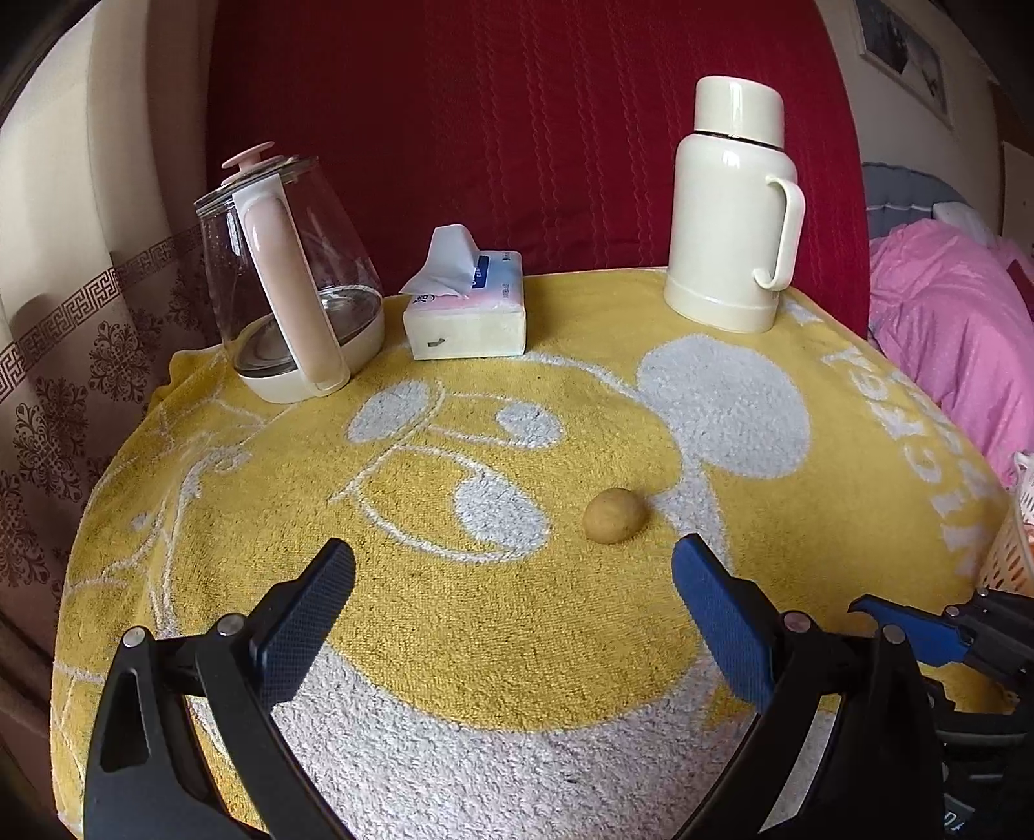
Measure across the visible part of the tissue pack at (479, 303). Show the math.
Physical size ≈ 8.9 cm
Edges: (406, 307), (523, 302)
Size in pixels = √((523 - 406)² + (307 - 302)²) = 117 px
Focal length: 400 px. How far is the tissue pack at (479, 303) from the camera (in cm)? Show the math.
Depth = focal length · physical size / size in pixels = 400 · 8.9 / 117 = 30.4 cm
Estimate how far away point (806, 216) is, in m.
0.698
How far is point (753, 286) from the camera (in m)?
0.295
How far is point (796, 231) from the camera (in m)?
0.229
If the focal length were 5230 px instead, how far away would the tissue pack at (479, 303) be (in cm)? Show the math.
Depth = focal length · physical size / size in pixels = 5230 · 8.9 / 117 = 397.8 cm
